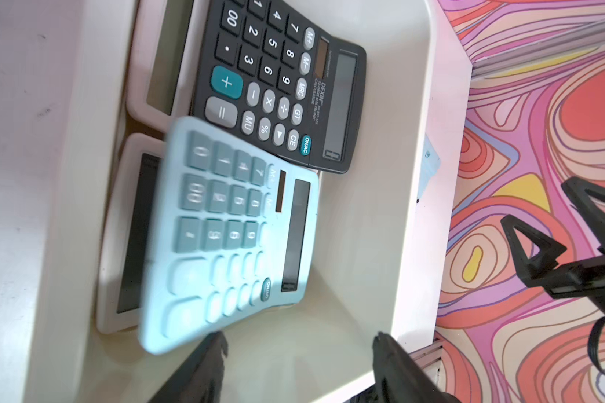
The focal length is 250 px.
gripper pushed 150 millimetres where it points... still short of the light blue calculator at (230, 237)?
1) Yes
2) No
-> 2) No
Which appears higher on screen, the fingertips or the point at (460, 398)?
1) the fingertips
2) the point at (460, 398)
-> 1) the fingertips
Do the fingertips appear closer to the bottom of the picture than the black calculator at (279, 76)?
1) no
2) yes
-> 2) yes
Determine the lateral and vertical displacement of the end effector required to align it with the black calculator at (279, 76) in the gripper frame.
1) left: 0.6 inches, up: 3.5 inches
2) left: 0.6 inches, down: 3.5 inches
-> 1) left: 0.6 inches, up: 3.5 inches
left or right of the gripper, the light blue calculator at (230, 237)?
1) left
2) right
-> 1) left
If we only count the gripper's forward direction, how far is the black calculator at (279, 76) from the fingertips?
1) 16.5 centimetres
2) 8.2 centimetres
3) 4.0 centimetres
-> 1) 16.5 centimetres
